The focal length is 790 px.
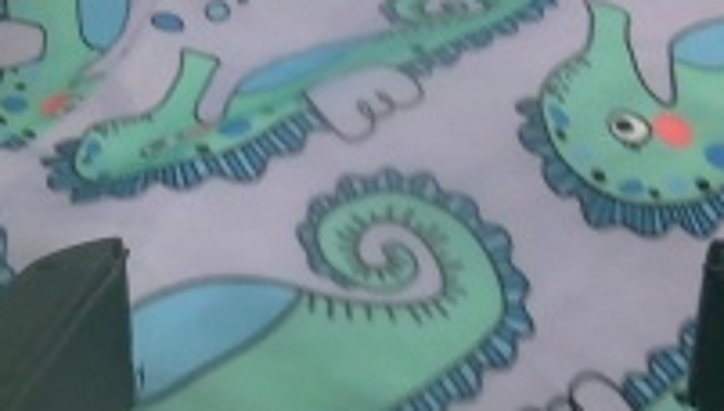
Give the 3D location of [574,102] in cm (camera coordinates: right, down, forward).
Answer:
(4.4, -2.1, 16.5)

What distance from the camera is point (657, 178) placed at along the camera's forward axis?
159 mm

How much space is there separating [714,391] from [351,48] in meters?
0.13

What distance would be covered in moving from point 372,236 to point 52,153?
0.07m

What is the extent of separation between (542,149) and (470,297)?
0.121 ft

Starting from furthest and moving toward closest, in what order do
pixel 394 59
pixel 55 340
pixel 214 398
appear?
pixel 394 59 > pixel 214 398 > pixel 55 340

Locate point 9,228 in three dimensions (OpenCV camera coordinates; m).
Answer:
(-0.066, 0.004, 0.144)

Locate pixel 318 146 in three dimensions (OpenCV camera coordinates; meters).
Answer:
(-0.008, -0.011, 0.153)

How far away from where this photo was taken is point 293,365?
0.12m

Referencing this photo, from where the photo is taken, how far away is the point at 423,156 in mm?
154

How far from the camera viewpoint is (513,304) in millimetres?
141

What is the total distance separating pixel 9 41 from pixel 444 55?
12.1cm

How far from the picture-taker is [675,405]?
0.13 m

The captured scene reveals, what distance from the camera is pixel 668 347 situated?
13.9 centimetres

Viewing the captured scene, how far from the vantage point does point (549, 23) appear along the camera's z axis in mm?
183

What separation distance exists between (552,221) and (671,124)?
0.04m

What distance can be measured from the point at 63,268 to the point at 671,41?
0.15 m

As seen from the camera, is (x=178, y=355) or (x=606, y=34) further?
(x=606, y=34)

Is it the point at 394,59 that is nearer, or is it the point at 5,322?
the point at 5,322

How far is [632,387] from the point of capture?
13.4 centimetres

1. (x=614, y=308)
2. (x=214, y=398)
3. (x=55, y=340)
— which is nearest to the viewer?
(x=55, y=340)

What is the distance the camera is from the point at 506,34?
17.7cm
